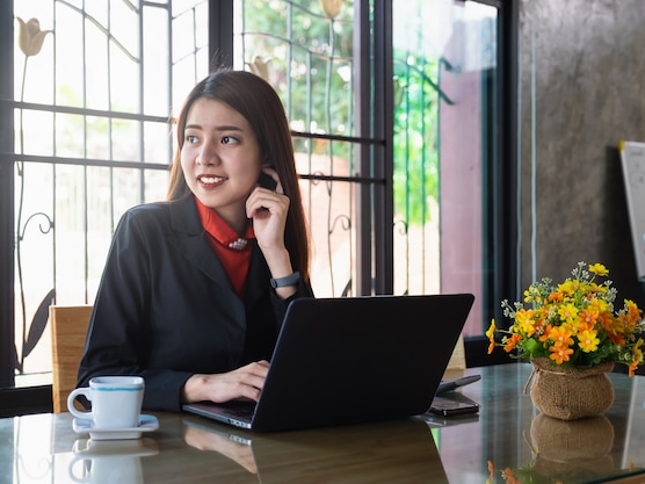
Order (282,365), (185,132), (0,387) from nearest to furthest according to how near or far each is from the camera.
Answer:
(282,365), (185,132), (0,387)

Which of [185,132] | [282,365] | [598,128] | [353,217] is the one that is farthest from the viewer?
[598,128]

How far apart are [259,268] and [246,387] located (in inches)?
18.8

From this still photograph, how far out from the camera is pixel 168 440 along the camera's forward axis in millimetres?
1315

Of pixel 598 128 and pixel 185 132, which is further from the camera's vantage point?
pixel 598 128

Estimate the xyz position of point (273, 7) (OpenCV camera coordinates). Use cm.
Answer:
(-21, -98, 359)

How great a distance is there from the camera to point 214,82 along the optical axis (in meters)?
1.96

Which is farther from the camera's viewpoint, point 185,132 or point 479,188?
point 479,188

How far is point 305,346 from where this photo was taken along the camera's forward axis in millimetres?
1311

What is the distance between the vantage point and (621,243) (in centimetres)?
483

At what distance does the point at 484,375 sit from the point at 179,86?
1.74m

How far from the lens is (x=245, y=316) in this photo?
1837 mm

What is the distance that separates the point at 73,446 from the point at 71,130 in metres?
1.87

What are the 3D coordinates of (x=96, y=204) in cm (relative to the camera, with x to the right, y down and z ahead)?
(-80, -13, 305)

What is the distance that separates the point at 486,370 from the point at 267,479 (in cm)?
117

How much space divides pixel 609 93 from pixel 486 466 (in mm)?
4033

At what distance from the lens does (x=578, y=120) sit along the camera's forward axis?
4.66 m

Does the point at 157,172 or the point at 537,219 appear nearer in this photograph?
the point at 157,172

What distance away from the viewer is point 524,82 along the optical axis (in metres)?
4.43

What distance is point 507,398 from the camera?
1763 millimetres

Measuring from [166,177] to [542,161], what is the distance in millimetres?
2145

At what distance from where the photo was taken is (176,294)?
177 cm

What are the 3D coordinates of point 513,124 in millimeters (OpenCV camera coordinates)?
(977, -600, 4422)
